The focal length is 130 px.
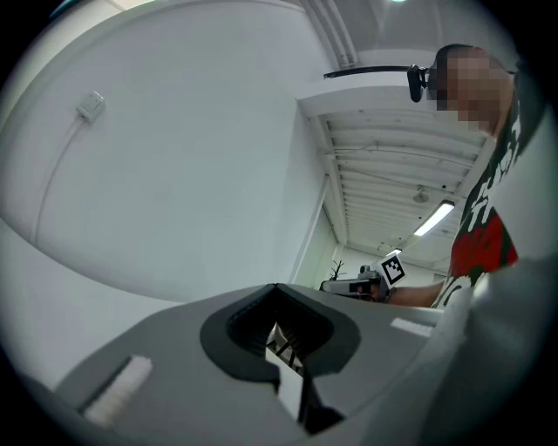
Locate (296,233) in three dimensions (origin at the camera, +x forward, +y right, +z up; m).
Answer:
(1.427, 0.205, -0.136)

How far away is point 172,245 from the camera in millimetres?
487

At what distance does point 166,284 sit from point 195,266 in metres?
0.169

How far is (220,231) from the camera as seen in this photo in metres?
0.676

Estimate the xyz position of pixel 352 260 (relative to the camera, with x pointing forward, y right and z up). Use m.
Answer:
(4.728, 3.009, -1.542)

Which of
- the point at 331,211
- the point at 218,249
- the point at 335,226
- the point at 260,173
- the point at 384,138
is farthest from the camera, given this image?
the point at 335,226

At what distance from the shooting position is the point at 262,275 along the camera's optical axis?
1.082 metres

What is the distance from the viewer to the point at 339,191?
7.223 ft

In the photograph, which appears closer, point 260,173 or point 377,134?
point 260,173

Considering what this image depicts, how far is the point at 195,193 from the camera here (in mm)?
535

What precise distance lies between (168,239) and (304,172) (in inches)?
50.20

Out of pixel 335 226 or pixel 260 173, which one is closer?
pixel 260 173

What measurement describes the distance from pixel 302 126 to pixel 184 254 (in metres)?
1.390

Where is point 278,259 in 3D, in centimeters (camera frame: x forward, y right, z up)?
(123.6, 1.2, -36.3)

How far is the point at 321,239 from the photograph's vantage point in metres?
2.911

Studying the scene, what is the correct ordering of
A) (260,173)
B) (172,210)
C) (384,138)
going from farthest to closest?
(384,138) → (260,173) → (172,210)

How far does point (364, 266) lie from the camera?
0.964 feet

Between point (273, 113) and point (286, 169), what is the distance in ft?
1.442

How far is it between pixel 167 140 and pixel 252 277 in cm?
99.2

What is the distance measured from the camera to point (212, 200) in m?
0.609

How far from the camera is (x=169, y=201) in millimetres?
452

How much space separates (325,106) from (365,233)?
380.1 cm

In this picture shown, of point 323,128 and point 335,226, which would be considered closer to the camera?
point 323,128
